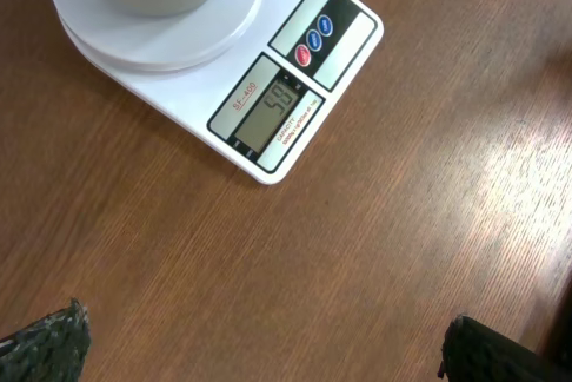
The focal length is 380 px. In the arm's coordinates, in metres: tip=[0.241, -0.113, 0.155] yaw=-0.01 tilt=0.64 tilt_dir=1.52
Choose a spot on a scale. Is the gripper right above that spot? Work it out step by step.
Scale: pixel (244, 66)
Going straight down, the gripper lands at: (263, 291)
Offset right in the picture ≈ -0.017 m
Offset up in the picture ≈ 0.152 m
Picture right, in the arm's axes = (cos(yaw), sin(yaw)) = (cos(-0.01), sin(-0.01)) = (1.000, -0.010)
Picture up, in the arm's axes = (-sin(yaw), cos(yaw)) = (0.010, 1.000)
Move = offset right × picture right + offset up × picture up = -0.017 × (1.000, -0.010) + 0.152 × (0.010, 1.000) = (-0.015, 0.152) m
Goal = tip + move = (0.241, -0.113) + (-0.015, 0.152) = (0.226, 0.039) m
Length of the move = √((-0.015)² + 0.152²) = 0.153 m
Lined up (within 0.02 m)? 0.153 ≥ 0.02, so no
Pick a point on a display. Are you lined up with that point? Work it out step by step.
Display: pixel (280, 98)
Going straight down, the gripper lands at: (263, 291)
Offset right in the picture ≈ 0.010 m
Offset up in the picture ≈ 0.131 m
Picture right, in the arm's axes = (cos(yaw), sin(yaw)) = (cos(-0.01), sin(-0.01)) = (1.000, -0.010)
Picture up, in the arm's axes = (-sin(yaw), cos(yaw)) = (0.010, 1.000)
Move = offset right × picture right + offset up × picture up = 0.010 × (1.000, -0.010) + 0.131 × (0.010, 1.000) = (0.011, 0.131) m
Goal = tip + move = (0.241, -0.113) + (0.011, 0.131) = (0.252, 0.018) m
Length of the move = √(0.011² + 0.131²) = 0.131 m
Lined up (within 0.02 m)? 0.131 ≥ 0.02, so no
